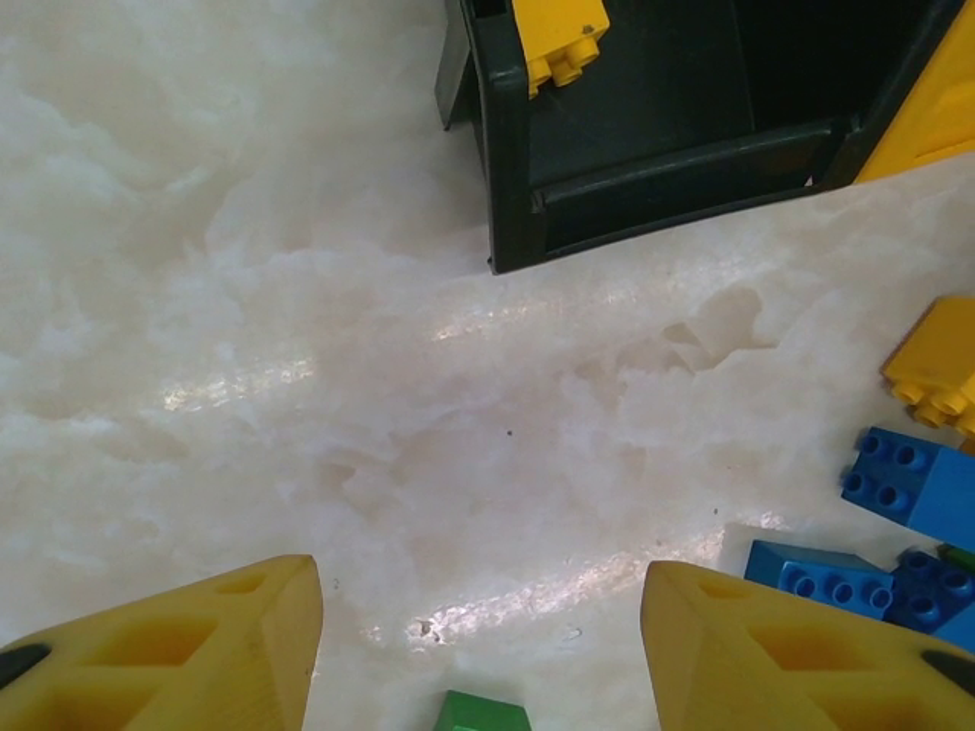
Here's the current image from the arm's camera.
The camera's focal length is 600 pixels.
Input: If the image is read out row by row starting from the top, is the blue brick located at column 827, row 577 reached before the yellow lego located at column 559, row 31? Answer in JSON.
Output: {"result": "no"}
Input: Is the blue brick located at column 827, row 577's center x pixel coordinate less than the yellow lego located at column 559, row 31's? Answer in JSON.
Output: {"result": "no"}
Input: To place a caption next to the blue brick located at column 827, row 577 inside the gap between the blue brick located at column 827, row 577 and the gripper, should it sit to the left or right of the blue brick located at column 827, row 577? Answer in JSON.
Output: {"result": "left"}
